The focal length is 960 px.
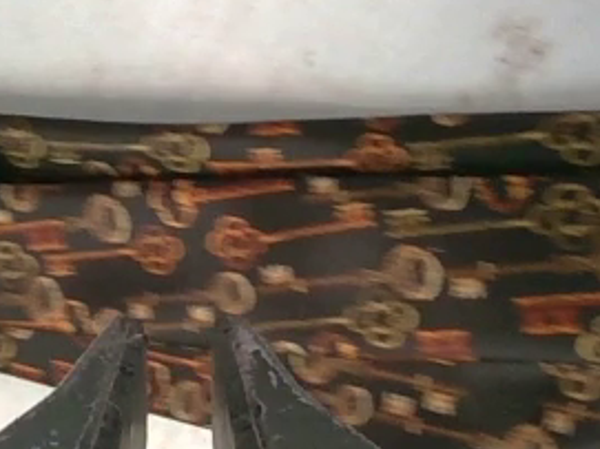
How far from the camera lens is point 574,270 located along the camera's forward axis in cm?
17.3

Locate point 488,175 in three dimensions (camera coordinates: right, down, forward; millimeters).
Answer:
(33, -9, 176)

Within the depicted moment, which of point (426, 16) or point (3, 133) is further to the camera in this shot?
point (3, 133)

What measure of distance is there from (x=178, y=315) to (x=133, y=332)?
6.6 cm

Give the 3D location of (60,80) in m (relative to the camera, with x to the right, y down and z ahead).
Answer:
(-0.053, -0.032, 0.207)

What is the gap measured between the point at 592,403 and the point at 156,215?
9.1cm

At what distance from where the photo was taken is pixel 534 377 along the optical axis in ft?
0.590

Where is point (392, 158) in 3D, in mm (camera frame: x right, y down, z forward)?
(17, -12, 182)

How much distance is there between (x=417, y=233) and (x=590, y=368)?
0.038 metres

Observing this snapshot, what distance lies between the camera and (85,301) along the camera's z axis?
0.209 meters

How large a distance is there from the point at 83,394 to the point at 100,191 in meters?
0.100

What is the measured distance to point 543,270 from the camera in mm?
175

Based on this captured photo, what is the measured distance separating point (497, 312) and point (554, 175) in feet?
0.088

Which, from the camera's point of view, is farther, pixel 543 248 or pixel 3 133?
pixel 3 133

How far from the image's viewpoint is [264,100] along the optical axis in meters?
0.192

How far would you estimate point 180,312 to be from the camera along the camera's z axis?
7.92 inches

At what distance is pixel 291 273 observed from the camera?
0.626 feet

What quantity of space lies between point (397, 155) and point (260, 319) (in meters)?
0.044

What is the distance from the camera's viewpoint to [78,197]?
0.203m

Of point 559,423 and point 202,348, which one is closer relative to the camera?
point 559,423

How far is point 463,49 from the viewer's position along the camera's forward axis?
177 mm
